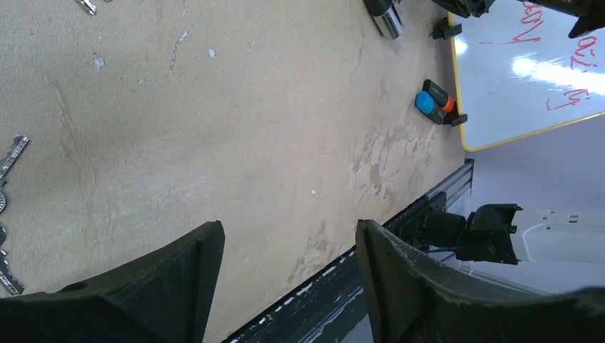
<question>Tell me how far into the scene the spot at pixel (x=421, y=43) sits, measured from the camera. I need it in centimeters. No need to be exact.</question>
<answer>45cm.</answer>
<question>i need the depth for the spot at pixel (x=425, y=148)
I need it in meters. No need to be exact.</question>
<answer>Close to 0.53m.</answer>
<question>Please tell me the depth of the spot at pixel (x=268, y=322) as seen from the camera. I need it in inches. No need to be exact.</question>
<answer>12in, roughly.</answer>
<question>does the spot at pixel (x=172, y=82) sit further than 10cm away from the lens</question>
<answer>yes</answer>
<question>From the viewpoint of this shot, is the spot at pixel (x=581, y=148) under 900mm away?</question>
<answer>yes</answer>
